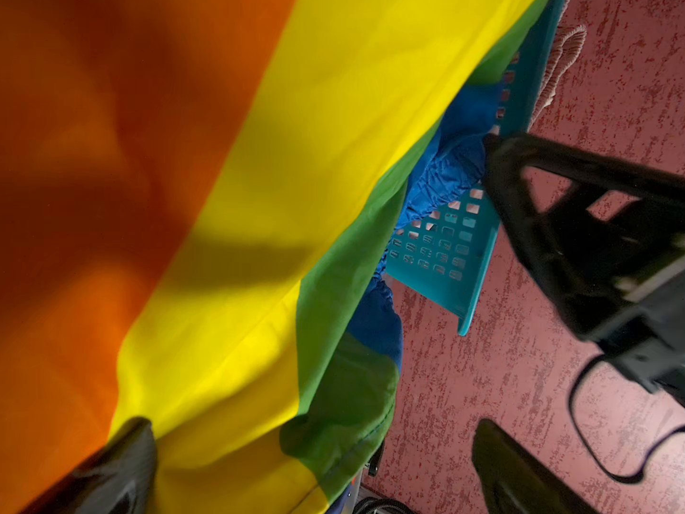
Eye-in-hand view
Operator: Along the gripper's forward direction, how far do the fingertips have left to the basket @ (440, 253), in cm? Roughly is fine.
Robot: 18 cm
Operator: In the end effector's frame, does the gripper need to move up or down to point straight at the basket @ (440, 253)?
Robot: down
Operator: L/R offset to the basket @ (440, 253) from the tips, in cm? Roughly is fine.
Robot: 11 cm right
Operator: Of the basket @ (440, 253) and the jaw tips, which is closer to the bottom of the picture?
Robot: the jaw tips
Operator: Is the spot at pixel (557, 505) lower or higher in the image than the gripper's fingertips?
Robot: lower
